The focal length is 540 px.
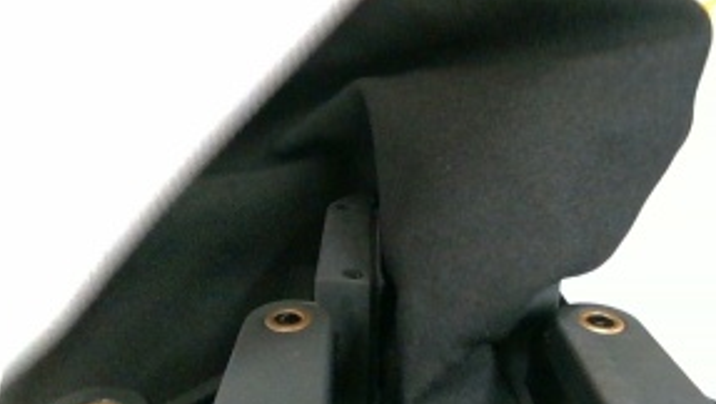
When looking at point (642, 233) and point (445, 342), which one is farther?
point (642, 233)

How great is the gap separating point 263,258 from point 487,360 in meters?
0.05

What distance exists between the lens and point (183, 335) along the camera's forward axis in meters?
0.10

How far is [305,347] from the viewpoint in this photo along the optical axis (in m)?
0.07

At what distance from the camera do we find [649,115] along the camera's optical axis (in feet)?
0.23

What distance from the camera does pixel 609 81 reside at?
2.77 inches

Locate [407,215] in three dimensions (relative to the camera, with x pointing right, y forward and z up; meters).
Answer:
(0.007, 0.076, -0.002)

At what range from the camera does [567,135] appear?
0.228 feet

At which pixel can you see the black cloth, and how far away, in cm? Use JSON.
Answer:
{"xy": [522, 165], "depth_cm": 7.0}

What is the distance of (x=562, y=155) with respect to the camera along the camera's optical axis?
0.227ft

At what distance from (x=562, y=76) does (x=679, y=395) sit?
41 millimetres

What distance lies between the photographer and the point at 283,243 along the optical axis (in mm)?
105

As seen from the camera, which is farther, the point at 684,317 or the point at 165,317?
the point at 684,317

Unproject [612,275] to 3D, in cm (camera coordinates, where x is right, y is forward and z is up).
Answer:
(7.3, 15.1, -2.1)

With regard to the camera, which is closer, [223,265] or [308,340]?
[308,340]

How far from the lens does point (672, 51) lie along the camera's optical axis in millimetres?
73

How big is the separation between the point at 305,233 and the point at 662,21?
69 mm
